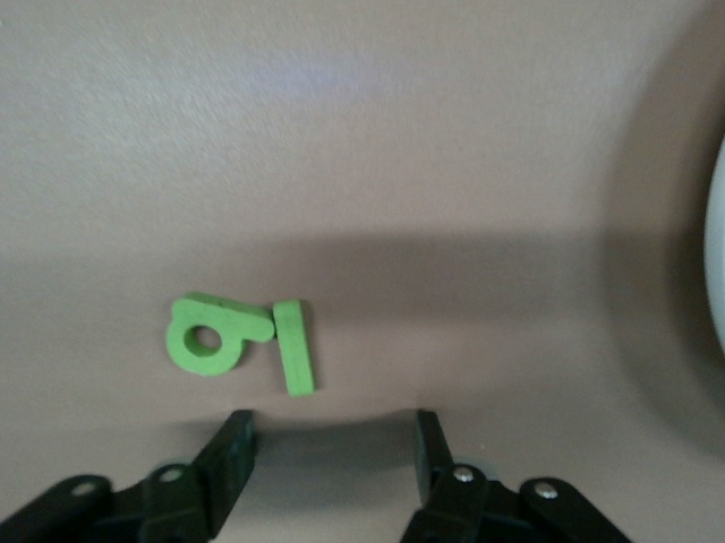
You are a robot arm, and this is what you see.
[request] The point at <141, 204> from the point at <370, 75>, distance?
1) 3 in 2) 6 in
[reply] 1
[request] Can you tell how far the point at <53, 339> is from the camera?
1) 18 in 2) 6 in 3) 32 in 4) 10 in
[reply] 2
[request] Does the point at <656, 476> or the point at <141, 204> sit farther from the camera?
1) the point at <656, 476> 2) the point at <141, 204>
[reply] 1
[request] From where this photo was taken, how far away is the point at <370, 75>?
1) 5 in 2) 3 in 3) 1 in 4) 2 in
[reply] 1
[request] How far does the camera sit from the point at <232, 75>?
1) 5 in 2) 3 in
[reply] 1
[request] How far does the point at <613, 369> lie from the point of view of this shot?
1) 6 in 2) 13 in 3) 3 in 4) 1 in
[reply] 1
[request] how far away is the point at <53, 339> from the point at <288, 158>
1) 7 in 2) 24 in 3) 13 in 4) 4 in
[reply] 4
